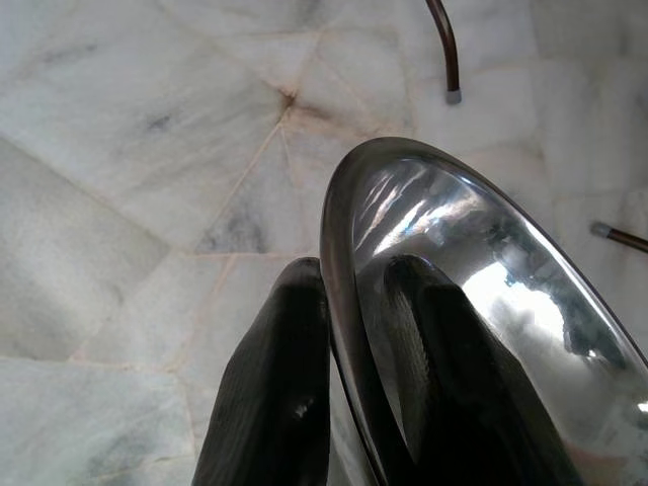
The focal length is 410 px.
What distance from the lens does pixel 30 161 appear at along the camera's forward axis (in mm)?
635

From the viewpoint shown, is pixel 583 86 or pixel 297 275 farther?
pixel 583 86

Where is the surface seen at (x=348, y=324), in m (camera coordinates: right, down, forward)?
(0.004, 0.017, 0.082)

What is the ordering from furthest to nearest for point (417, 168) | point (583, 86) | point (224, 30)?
point (583, 86), point (224, 30), point (417, 168)

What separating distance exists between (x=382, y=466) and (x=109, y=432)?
0.693 meters

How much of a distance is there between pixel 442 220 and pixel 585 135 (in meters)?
0.846

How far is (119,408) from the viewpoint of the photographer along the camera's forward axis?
2.041 feet

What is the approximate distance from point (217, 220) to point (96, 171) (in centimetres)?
20.3

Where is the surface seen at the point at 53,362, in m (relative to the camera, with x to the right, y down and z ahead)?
(-0.411, 0.183, 0.613)

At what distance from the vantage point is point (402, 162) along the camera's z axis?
0.153 meters

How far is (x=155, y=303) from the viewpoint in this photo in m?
0.648

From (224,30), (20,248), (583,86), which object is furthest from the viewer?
(583,86)

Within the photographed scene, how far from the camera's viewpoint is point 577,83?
853 millimetres

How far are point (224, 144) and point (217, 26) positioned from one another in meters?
0.217

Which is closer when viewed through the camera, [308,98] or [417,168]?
[417,168]

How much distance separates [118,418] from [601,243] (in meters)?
0.944

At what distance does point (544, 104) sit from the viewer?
0.838 meters

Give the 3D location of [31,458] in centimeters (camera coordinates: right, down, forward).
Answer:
(-42.7, 31.4, 59.3)

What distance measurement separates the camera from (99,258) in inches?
25.22

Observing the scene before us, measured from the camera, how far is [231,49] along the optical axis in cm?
72.1

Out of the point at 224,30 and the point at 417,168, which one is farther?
the point at 224,30

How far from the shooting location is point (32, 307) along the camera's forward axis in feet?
2.014

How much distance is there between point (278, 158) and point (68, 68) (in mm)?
367
